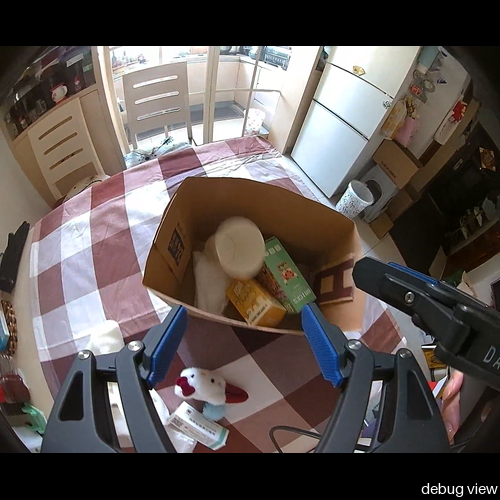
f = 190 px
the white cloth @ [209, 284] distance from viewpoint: 290 millimeters.
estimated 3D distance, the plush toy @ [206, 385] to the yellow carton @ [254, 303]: 139 millimeters.
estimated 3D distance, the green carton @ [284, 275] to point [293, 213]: 88 millimeters.
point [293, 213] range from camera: 257 millimeters.
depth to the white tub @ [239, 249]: 243 millimeters.
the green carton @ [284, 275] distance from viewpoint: 273 millimeters.
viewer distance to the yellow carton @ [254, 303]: 258 millimeters.
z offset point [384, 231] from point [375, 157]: 278 millimeters.
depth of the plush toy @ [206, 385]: 220 millimeters.
